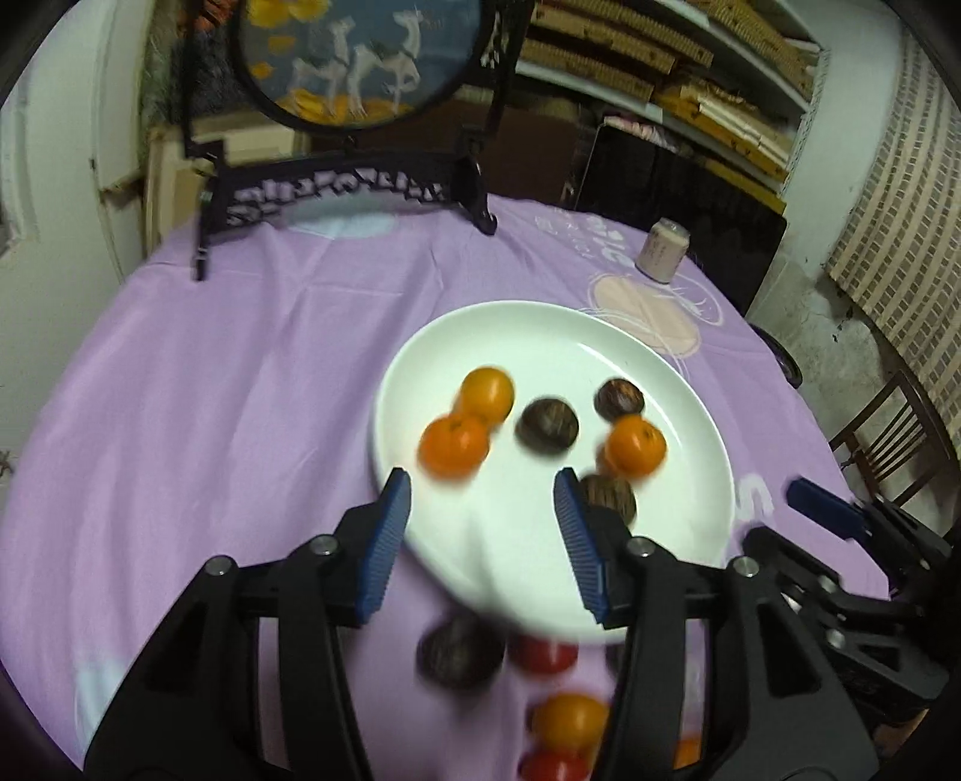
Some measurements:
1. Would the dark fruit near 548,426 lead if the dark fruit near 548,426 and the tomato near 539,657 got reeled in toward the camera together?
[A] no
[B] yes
[A] no
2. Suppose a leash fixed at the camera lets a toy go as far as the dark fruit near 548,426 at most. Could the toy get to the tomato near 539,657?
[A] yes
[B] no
[A] yes
